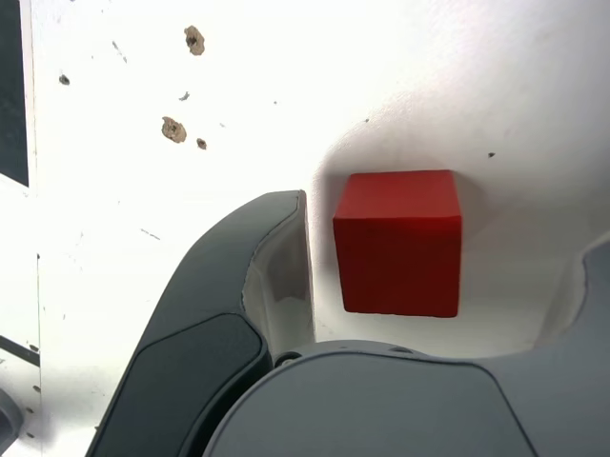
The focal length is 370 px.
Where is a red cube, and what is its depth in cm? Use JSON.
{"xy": [397, 241], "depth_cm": 11.8}
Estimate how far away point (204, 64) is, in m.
0.148
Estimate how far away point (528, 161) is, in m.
0.134
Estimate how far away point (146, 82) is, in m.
0.158
